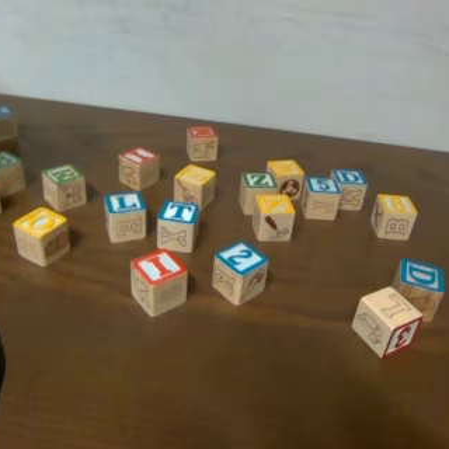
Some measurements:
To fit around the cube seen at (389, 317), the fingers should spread 1.8 inches.
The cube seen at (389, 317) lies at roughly 11.7 inches from the camera.
